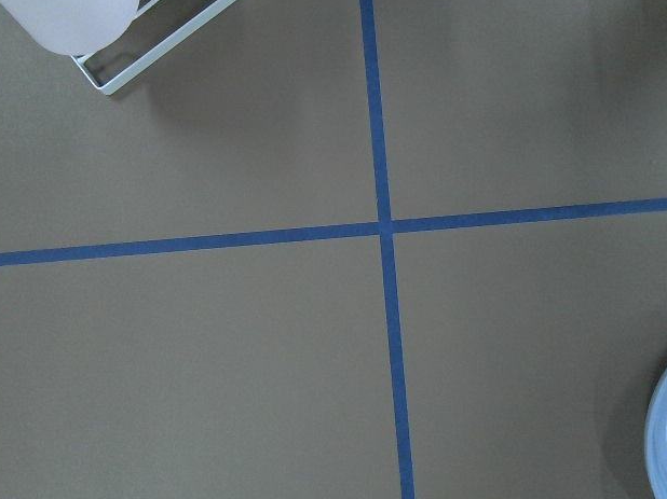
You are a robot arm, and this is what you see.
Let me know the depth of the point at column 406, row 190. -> 15.1 inches
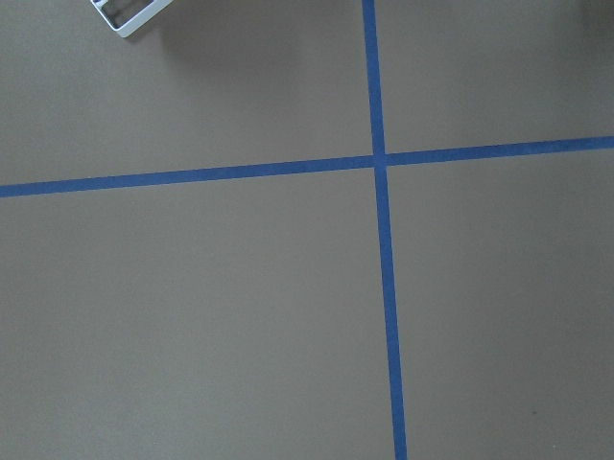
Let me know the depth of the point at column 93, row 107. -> 14.8 inches
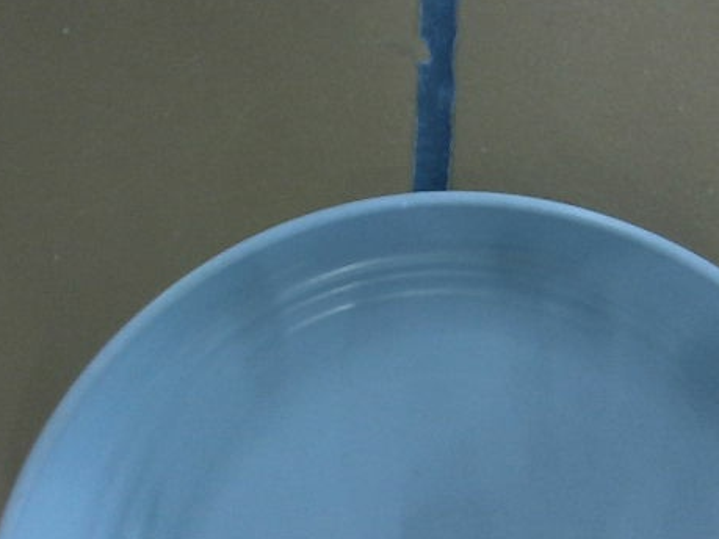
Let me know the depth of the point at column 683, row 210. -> 6.8 inches
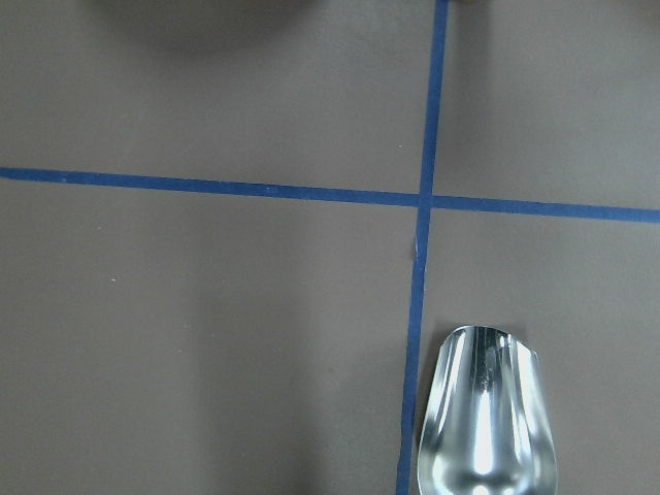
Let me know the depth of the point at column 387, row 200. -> 14.4 inches
